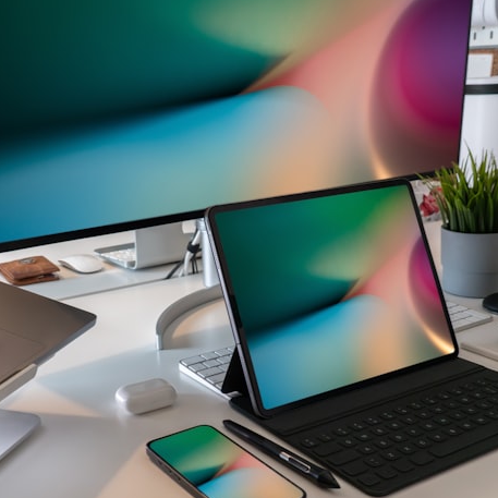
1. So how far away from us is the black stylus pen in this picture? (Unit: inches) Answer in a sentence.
The camera sees the black stylus pen at a depth of 30.3 in.
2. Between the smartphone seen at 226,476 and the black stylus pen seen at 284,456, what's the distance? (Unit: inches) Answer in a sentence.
A string stretched from the smartphone seen at 226,476 to the black stylus pen seen at 284,456 would measure 2.2 in.
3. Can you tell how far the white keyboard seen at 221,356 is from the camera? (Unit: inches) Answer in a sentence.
The white keyboard seen at 221,356 lies at roughly 38.4 in from the camera.
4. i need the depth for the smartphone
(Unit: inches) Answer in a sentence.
The estimated depth of the smartphone from the camera is 29.6 in.
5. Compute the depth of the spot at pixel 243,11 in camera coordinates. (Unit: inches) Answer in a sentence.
The depth of the spot at pixel 243,11 is 39.8 in.
